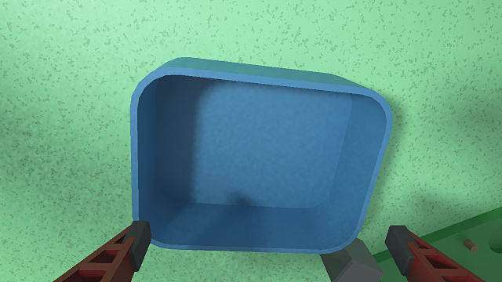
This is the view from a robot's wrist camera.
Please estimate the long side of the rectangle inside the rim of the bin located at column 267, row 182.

12.8 centimetres

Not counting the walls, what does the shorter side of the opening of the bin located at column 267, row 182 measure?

9.8 centimetres

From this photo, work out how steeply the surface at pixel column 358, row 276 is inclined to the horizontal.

0°

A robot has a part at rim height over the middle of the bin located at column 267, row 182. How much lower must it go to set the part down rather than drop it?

4.4 centimetres

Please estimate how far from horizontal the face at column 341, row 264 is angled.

89°

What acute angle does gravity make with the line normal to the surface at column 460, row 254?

0°

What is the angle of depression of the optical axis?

68°

